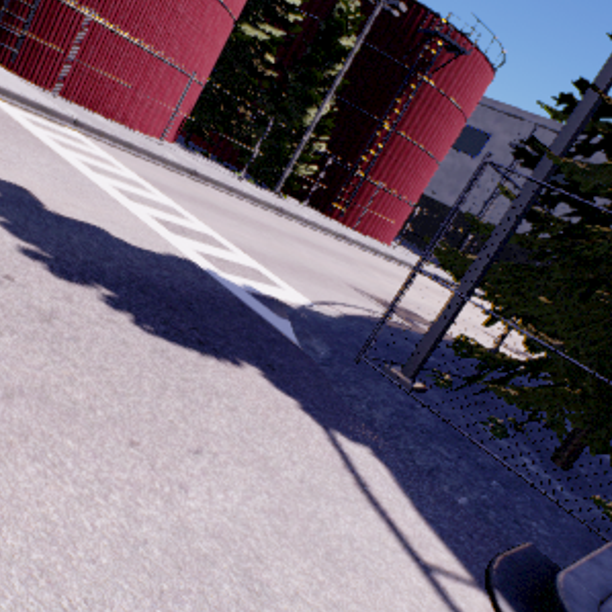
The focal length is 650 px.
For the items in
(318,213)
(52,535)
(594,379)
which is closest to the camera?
(52,535)

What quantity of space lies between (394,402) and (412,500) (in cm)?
242

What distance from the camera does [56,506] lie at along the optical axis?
10.6 ft

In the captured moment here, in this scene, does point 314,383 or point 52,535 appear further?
point 314,383

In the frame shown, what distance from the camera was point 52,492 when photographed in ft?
10.8

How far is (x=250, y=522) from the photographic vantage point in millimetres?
4201

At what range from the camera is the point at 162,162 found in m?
20.2

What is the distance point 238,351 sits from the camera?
7.27m

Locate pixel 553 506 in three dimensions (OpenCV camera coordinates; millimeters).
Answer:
(2671, 2236, 8051)

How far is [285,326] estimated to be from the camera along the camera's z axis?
9.51 meters

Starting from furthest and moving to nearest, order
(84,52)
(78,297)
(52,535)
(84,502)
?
1. (84,52)
2. (78,297)
3. (84,502)
4. (52,535)

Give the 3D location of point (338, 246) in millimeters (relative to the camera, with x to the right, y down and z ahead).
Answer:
(1097, -2337, 26226)

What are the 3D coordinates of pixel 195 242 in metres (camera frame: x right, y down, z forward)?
(-2.03, -1.15, 11.64)

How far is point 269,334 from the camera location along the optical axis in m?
8.62

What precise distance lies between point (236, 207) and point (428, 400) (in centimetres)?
1212

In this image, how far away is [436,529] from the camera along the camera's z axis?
5.86 meters

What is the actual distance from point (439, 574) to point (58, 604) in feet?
10.5

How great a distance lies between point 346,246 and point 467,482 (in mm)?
21470

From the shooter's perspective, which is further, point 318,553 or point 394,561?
point 394,561

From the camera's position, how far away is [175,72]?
25972mm

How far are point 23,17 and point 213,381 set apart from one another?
20.0 metres

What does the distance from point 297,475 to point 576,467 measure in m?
6.87

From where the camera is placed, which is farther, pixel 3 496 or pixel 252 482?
pixel 252 482
